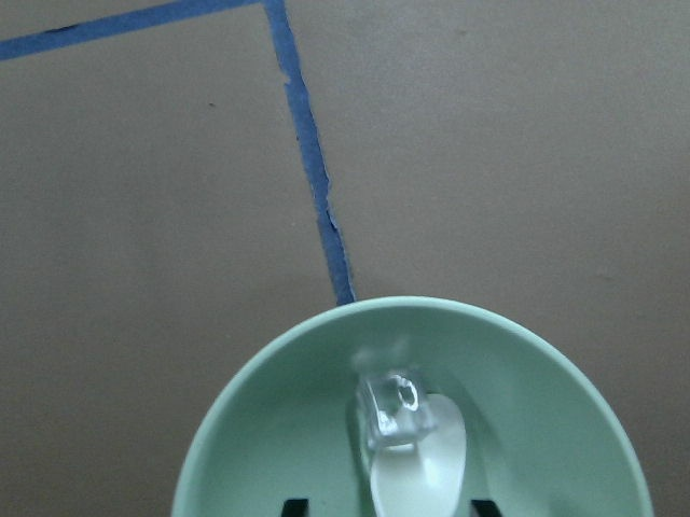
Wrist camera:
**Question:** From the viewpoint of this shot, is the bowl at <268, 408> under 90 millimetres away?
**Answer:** No

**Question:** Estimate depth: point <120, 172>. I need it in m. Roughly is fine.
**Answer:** Roughly 0.22 metres

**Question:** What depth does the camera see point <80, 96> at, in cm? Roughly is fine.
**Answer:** Roughly 22 centimetres

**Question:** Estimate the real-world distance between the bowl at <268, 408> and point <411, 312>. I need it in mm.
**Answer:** Roughly 60 millimetres

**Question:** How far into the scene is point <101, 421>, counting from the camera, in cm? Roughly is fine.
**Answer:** Roughly 20 centimetres

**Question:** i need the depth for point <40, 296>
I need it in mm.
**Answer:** Roughly 207 millimetres

